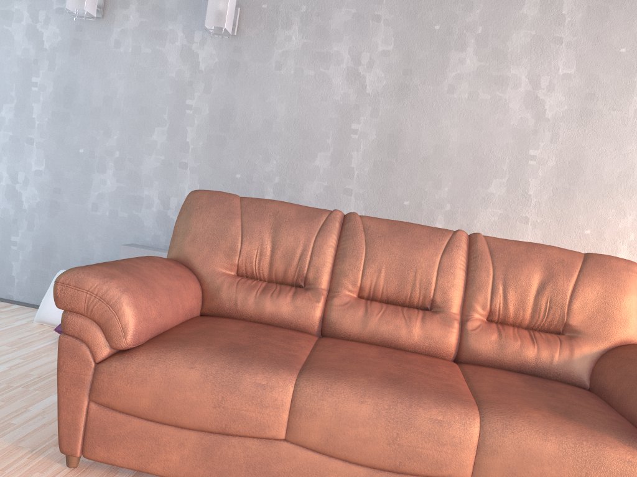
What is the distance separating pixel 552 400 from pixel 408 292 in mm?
689

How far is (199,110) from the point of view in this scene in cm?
345

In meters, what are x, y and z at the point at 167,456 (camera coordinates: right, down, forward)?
(-0.47, 0.68, 1.72)

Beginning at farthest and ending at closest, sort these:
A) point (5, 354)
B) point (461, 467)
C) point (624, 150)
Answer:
point (624, 150) > point (5, 354) > point (461, 467)

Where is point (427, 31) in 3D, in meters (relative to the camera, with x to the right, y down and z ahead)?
(0.65, -1.23, 3.26)

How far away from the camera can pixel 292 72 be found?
3.37 meters

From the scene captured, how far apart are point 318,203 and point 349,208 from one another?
7.6 inches

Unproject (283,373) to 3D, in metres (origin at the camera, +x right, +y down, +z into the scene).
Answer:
(-0.11, 0.42, 1.71)

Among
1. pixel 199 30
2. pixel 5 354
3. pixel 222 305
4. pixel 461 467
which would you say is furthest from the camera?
pixel 199 30

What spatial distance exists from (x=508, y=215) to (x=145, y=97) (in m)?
2.35

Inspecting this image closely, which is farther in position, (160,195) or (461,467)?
(160,195)

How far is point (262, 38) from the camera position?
3.38 meters

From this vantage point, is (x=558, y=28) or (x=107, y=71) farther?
(x=107, y=71)

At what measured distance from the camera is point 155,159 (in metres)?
3.50

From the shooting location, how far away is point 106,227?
3.56m

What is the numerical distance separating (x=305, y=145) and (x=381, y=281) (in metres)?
1.35

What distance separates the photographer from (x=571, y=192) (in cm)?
320

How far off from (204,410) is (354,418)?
455 millimetres

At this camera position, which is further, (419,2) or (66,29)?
(66,29)

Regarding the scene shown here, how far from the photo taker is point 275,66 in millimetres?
3381

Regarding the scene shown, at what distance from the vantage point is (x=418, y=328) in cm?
220

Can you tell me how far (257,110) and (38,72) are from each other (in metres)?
1.47

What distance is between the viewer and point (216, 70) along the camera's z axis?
3.43 meters
